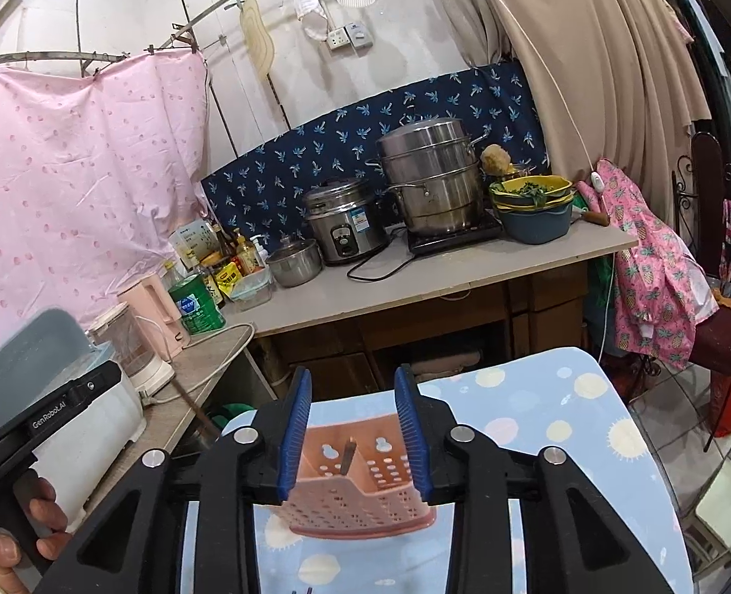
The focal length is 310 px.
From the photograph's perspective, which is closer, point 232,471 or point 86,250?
point 232,471

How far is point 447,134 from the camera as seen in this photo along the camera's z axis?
745 millimetres

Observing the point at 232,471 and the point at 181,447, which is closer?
the point at 232,471

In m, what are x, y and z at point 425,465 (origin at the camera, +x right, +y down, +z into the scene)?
(0.016, 0.044, 0.072)

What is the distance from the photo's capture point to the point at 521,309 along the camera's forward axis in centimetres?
83.5

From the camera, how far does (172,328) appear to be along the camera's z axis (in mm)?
777

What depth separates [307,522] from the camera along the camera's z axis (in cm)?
28.5

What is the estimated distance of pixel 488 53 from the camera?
0.863 m

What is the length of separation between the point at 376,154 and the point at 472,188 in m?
0.448

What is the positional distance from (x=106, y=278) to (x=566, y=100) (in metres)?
1.622

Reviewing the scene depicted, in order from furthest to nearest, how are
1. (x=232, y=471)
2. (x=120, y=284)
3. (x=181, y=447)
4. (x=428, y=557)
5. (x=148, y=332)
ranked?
(x=120, y=284) > (x=148, y=332) > (x=181, y=447) > (x=428, y=557) > (x=232, y=471)

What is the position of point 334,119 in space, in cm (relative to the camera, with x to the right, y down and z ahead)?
(-11.0, -67.5, 105.3)

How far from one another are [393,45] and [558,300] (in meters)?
1.147

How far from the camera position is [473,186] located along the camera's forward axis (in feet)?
2.720

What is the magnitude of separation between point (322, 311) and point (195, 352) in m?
0.372

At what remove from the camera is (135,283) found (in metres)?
0.690

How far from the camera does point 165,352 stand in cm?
71.6

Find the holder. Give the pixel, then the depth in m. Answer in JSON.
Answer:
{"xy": [355, 485], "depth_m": 0.232}
